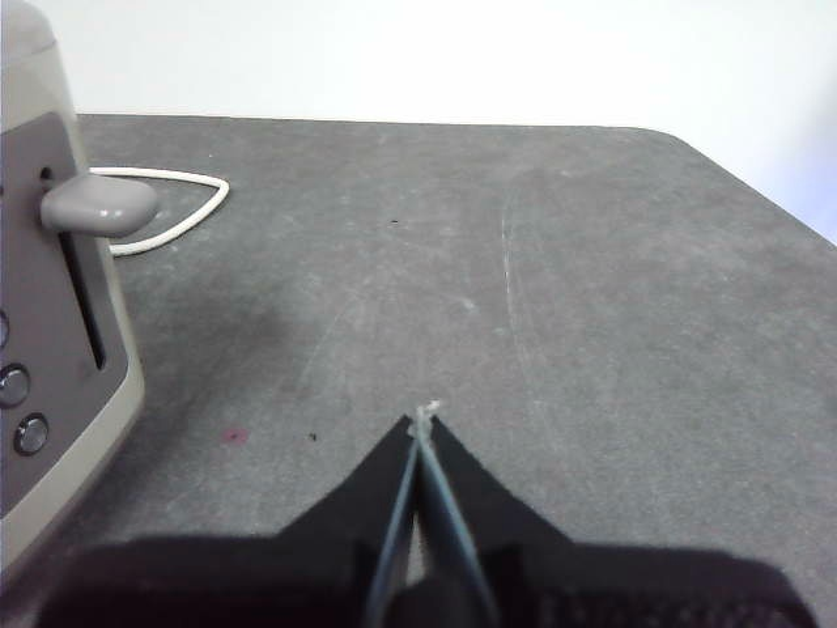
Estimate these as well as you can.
[INFO] left-right and up-down from the gripper's centerline to the lever at 97,206: 104 mm left; 36 mm up
[INFO] forward gripper travel left to the lever at 97,206: 71 mm
[INFO] lateral correction for the button at 13,376: Left
[INFO] the button at 13,376 distance from viewpoint: 183 mm
